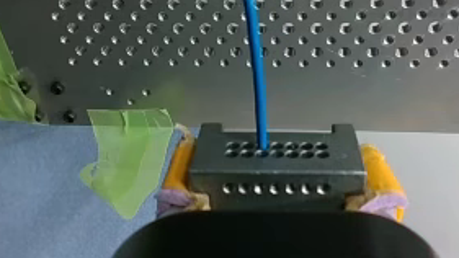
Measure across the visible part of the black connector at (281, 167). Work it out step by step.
True size ≈ 4.0 cm
Edge pixels: (190, 166), (363, 168)
Apparent size = √((363 − 190)² + (168 − 166)²) = 173 px
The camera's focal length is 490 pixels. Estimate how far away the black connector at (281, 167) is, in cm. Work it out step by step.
Distance from the camera = focal length × true size / apparent size = 490 × 4.0 / 173 = 11.3 cm
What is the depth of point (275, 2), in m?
0.338
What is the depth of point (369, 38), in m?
0.348
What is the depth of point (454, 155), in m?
0.413
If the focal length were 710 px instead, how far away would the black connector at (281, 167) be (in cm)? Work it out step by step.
Distance from the camera = focal length × true size / apparent size = 710 × 4.0 / 173 = 16.4 cm
